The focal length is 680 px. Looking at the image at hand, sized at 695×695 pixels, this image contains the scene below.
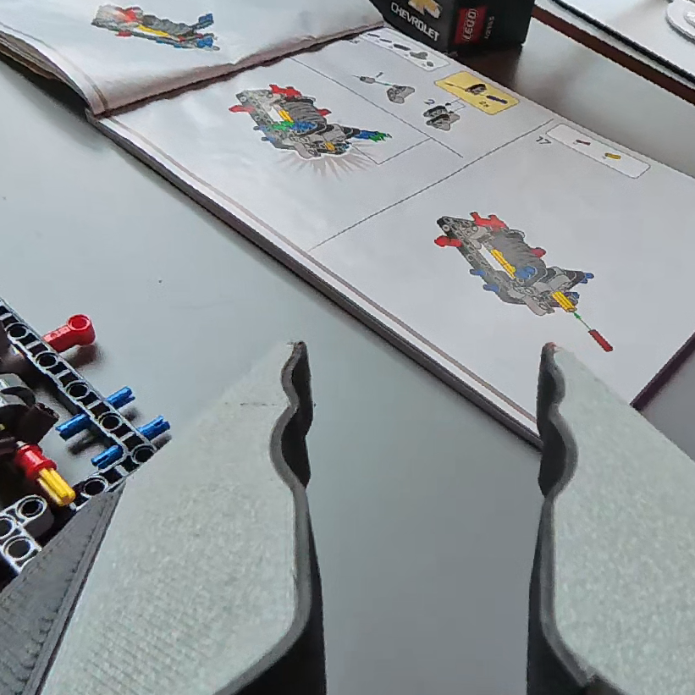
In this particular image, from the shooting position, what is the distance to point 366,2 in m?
0.433

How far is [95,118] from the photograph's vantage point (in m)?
0.337

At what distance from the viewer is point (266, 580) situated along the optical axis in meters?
0.079

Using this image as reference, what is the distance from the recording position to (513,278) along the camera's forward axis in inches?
10.94

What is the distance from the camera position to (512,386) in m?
0.235

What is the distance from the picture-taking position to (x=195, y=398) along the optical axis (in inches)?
9.05
